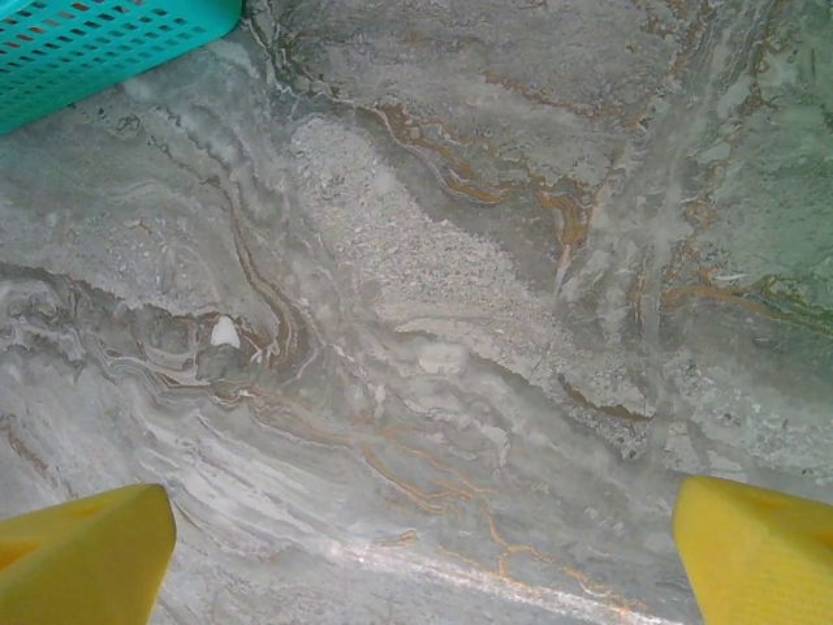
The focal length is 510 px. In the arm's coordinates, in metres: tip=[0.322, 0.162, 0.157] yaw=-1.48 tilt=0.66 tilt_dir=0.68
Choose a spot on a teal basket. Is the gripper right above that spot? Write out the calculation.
Teal basket: pixel (65, 48)
Going straight down, the gripper lands at: (549, 419)
Error right in the picture ≈ -0.232 m
Error up in the picture ≈ 0.196 m
Picture right, in the arm's axes = (cos(yaw), sin(yaw)) = (cos(-1.48), sin(-1.48)) = (0.091, -0.996)
Picture up, in the arm's axes = (-sin(yaw), cos(yaw)) = (0.996, 0.091)
Move = error right × picture right + error up × picture up = -0.232 × (0.091, -0.996) + 0.196 × (0.996, 0.091) = (0.174, 0.249) m
New position = tip + move = (0.322, 0.162) + (0.174, 0.249) = (0.496, 0.411) m
Length of the move = √(0.174² + 0.249²) = 0.304 m
Lined up (within 0.02 m)? 0.304 ≥ 0.02, so no
